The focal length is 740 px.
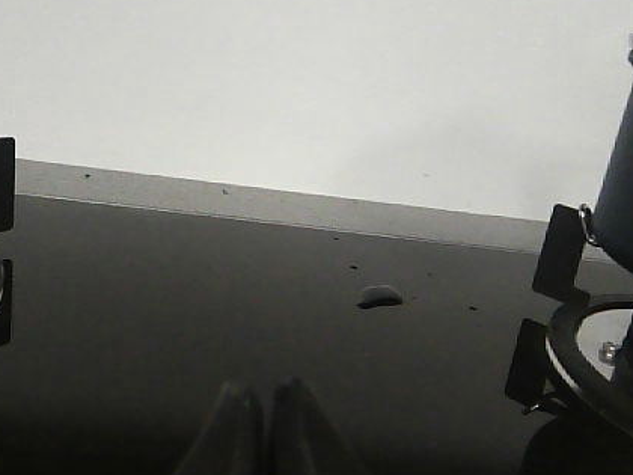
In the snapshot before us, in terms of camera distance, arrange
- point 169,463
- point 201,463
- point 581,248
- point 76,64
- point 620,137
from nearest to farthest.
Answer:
1. point 201,463
2. point 169,463
3. point 620,137
4. point 581,248
5. point 76,64

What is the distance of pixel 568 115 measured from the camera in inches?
22.63

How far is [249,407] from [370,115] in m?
0.475

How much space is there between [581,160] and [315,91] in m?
0.212

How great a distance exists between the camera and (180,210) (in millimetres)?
502

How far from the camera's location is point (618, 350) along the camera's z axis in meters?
0.363

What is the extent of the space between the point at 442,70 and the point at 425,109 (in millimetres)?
31

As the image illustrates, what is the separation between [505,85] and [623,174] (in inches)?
9.98

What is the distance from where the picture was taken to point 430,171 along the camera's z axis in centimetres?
58.1

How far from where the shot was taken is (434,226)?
21.57 inches

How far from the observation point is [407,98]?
1.840 feet

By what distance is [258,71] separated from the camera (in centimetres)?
54.5

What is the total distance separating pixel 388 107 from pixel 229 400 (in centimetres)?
47.6

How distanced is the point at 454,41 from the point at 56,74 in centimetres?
29.2

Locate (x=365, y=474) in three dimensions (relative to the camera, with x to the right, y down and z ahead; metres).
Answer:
(0.006, 0.028, 0.090)

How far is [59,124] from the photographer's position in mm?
547

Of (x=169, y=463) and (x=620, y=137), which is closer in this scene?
(x=169, y=463)

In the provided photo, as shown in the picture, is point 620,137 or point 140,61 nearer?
point 620,137

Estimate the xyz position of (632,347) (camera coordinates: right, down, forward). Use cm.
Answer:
(14.2, 5.0, 35.0)

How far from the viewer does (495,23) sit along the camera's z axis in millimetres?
547

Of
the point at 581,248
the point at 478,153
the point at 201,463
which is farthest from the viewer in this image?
the point at 478,153

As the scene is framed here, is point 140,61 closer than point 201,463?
No

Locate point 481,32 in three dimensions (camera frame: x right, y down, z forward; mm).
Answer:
(119, -149, 548)
